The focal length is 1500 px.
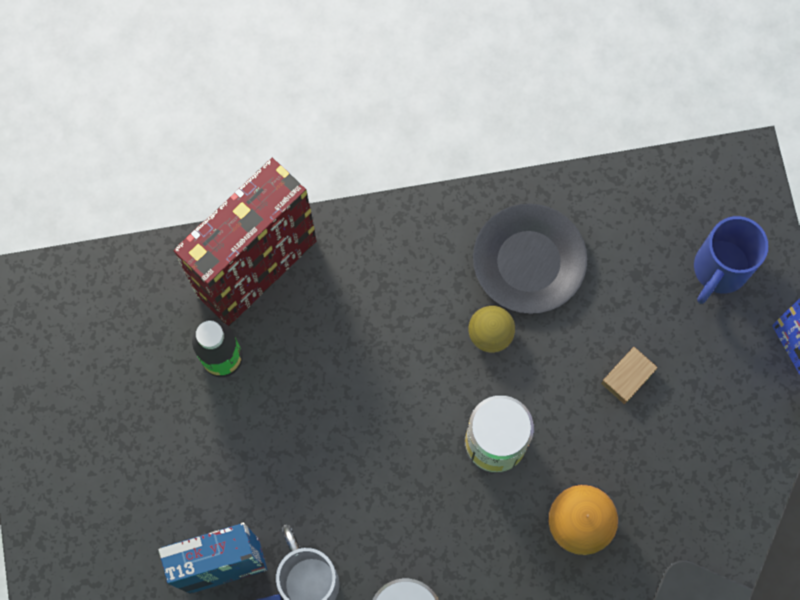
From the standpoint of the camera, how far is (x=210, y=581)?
170.8 centimetres

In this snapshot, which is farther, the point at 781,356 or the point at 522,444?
the point at 781,356

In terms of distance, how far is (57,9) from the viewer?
9.025 feet

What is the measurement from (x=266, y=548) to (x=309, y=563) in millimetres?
55

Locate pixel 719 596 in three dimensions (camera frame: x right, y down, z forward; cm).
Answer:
(37.6, 34.9, 176.2)

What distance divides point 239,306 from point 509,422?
0.364 m

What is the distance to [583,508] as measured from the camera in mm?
1725

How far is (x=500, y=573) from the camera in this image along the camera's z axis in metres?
1.779

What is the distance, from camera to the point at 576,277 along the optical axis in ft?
6.082

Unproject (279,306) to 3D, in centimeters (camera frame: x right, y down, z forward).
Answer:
(-15.0, 0.8, 186.2)

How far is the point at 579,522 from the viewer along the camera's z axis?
172.1 centimetres

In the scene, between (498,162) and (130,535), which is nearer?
(130,535)

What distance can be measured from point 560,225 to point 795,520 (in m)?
0.486

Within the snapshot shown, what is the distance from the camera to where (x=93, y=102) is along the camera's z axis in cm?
270.5

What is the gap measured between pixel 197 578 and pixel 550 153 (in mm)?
1282

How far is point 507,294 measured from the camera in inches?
72.96

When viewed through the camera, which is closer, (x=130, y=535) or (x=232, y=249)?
(x=232, y=249)
